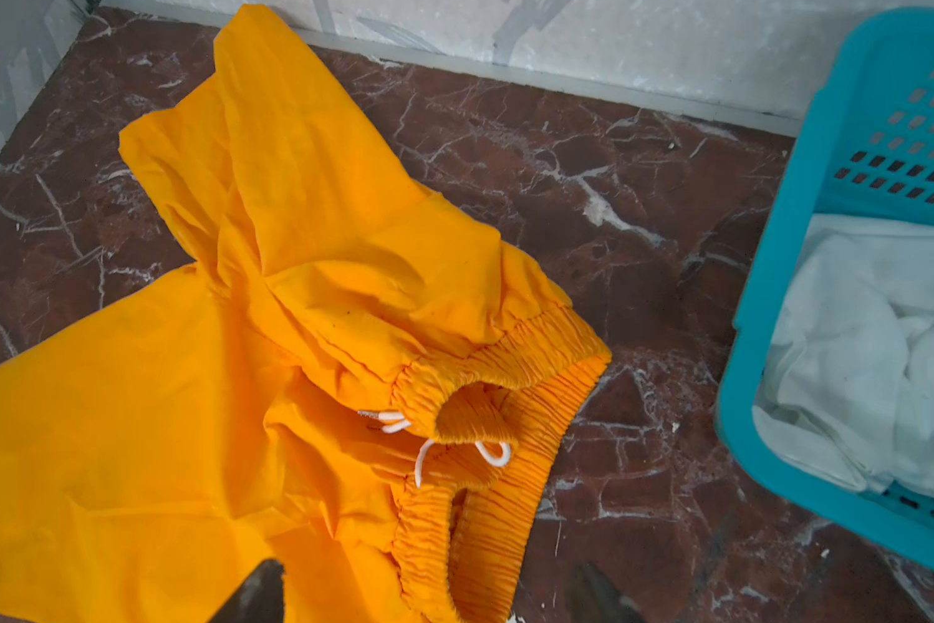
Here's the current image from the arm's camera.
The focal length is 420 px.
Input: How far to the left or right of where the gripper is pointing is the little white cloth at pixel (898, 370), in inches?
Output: Right 11.1 inches
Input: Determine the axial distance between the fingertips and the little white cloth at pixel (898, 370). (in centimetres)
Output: Approx. 14.7 centimetres
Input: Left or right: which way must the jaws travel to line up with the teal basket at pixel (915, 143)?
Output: Right
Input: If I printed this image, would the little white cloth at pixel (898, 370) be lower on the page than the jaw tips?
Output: No
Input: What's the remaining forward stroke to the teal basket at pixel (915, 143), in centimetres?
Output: Approx. 22.3 centimetres
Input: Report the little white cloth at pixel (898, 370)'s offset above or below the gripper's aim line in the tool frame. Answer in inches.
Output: Down 1.5 inches
